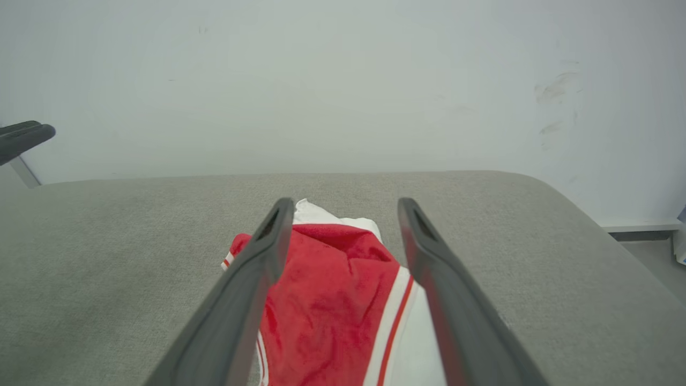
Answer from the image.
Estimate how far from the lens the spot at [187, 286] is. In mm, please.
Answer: It's about 275 mm away.
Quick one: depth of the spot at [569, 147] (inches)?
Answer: Around 24 in.
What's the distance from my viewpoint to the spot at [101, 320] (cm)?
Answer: I'd say 24 cm.
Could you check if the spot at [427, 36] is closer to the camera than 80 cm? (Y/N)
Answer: Y
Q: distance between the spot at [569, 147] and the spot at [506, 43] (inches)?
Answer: Close to 12 in.
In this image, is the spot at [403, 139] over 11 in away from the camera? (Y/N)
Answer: Y
